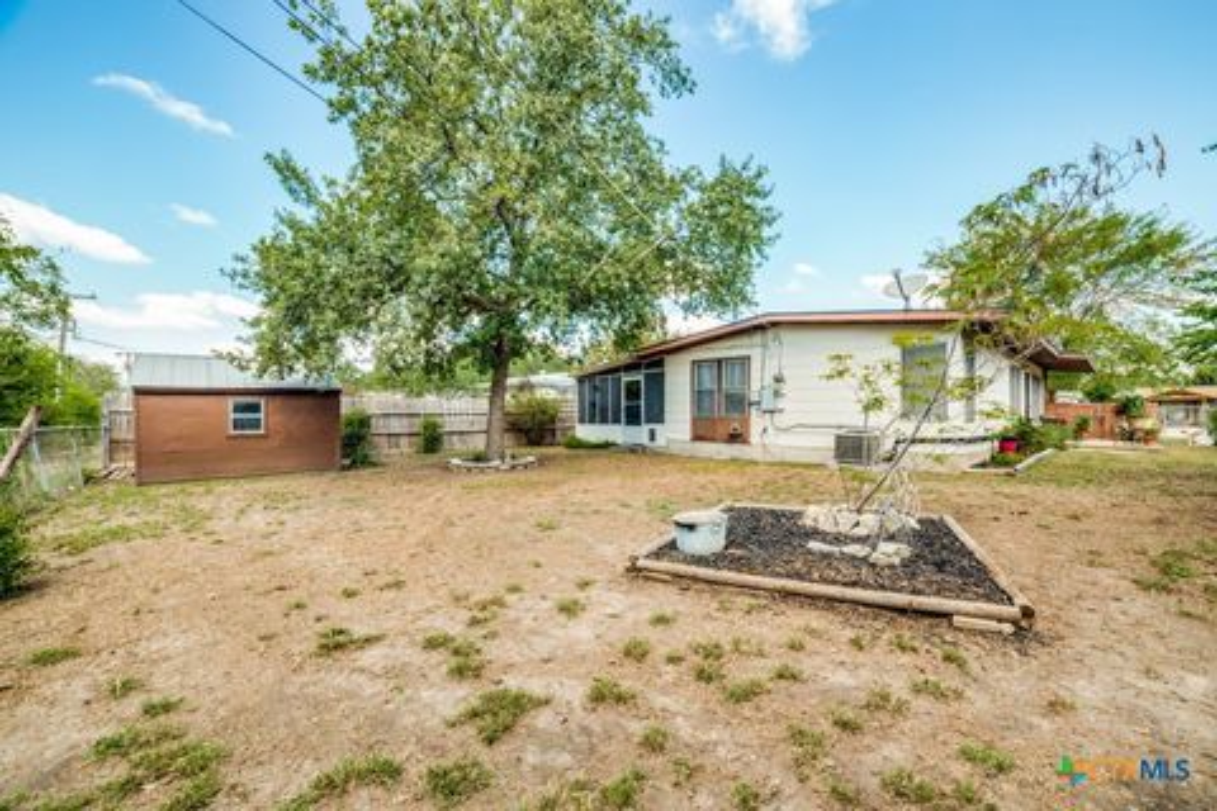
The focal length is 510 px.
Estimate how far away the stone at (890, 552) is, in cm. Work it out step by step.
Endpoints: (871, 553), (910, 554)
Real size ≈ 35.9 cm
Apparent size = √((910 − 871)² + (554 − 553)²) = 39 px
Depth = focal length × real size ÷ apparent size = 510 × 35.9 ÷ 39 = 469.5 cm
